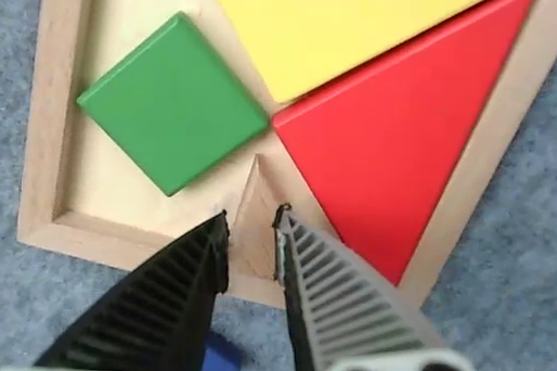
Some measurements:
The green square is approximately thirty-five millimetres in width.
The distance of the large red triangle at (376,140) from the green square at (171,104) is about fifty-three millimetres.
The distance from the camera to the large red triangle is one hundred twenty-seven millimetres.
